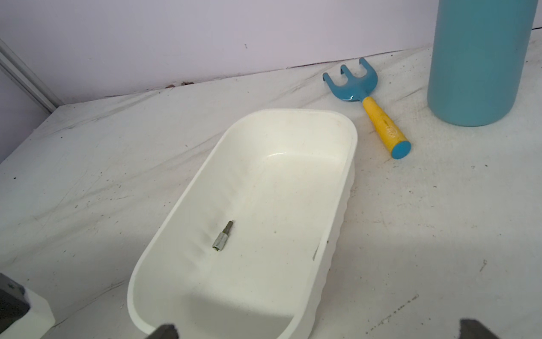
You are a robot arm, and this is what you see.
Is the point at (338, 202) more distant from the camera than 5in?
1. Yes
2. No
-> 1
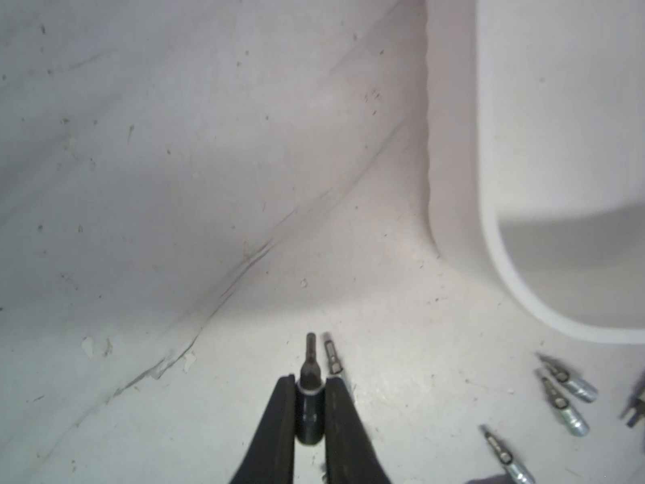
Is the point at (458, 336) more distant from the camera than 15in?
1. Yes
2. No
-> 2
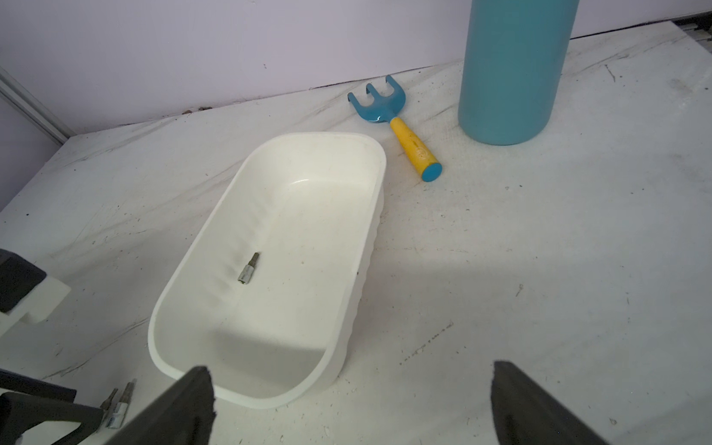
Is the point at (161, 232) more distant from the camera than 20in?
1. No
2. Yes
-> 1
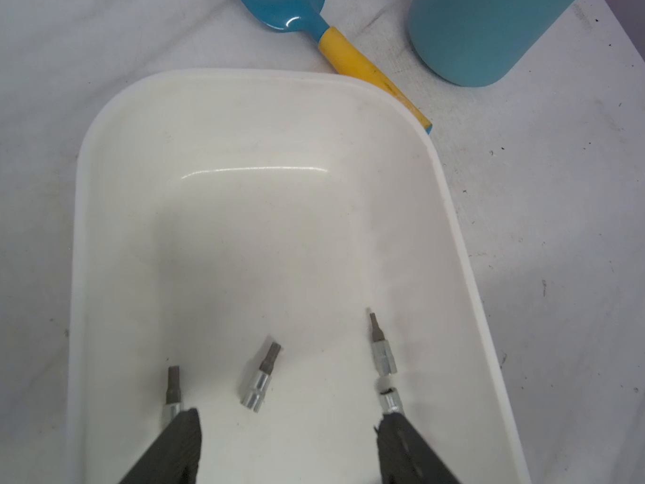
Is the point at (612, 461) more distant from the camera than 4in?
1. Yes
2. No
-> 1
